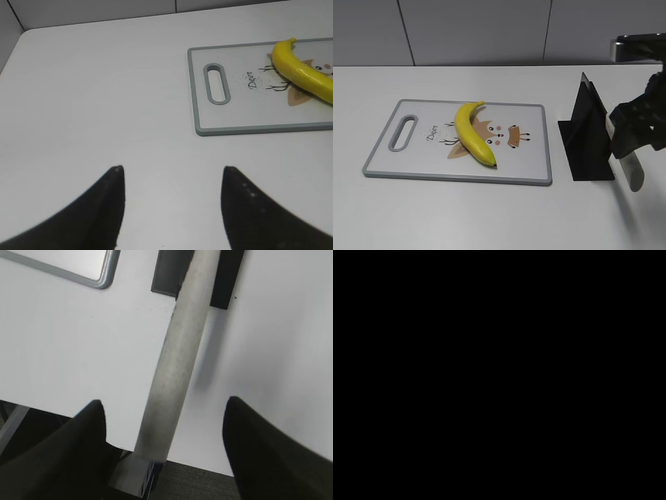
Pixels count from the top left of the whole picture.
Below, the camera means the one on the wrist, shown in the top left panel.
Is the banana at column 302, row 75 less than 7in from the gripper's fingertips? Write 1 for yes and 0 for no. 0
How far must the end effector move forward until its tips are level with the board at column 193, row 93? 35.2cm.
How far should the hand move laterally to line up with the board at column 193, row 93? 4.2cm to the right.
